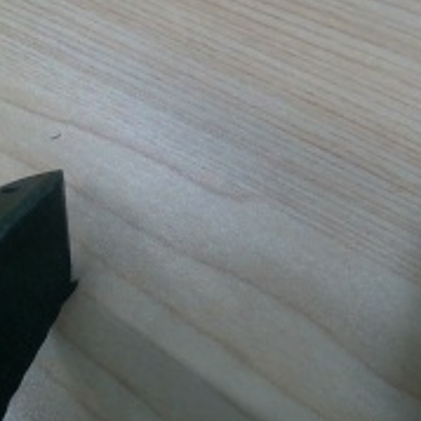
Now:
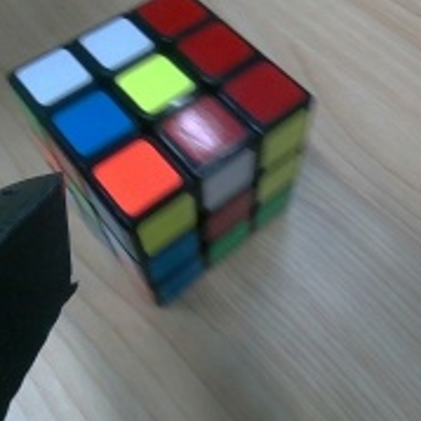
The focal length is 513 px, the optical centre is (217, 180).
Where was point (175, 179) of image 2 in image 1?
out of view
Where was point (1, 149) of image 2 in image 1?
out of view
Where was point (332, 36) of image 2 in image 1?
out of view
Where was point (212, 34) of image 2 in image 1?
out of view
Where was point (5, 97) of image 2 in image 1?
out of view
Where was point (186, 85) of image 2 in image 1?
out of view
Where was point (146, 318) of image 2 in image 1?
out of view
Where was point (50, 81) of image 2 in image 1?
out of view
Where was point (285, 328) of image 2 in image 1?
out of view
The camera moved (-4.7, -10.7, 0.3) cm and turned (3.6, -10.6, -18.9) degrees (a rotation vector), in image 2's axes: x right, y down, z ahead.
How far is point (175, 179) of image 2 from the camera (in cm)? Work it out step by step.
Match in image 1: out of view, so can't triangulate
Depth: about 11.1 cm
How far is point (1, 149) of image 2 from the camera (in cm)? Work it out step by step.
Match in image 1: out of view, so can't triangulate
Depth: about 18.5 cm
